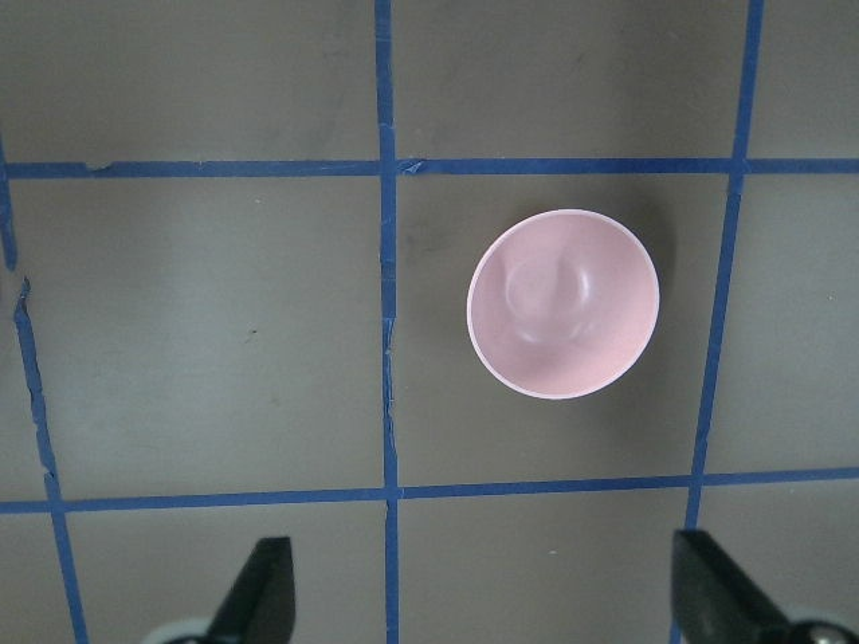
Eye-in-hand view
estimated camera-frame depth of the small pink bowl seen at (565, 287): 42.5 cm
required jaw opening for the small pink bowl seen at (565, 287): 11.7 cm
